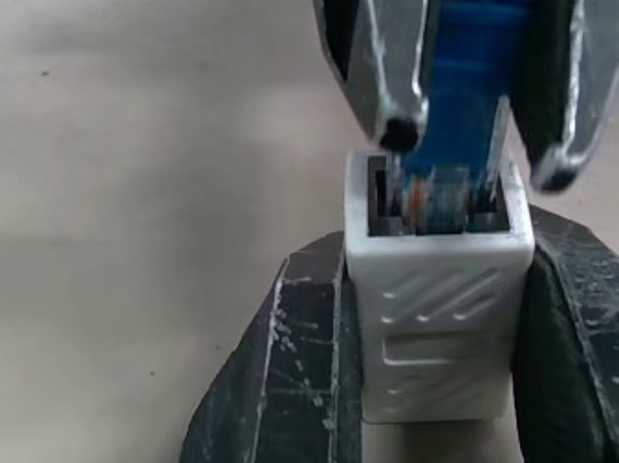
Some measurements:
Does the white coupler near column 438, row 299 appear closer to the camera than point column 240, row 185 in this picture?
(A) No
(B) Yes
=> B
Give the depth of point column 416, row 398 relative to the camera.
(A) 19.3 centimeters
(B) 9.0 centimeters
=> B
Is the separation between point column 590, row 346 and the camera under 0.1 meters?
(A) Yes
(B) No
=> A
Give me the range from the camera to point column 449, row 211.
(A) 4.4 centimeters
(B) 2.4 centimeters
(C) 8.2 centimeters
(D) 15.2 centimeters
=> C
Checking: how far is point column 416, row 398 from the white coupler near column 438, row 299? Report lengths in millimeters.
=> 16 millimeters
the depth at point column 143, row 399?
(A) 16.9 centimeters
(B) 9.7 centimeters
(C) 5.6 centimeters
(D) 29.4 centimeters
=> B
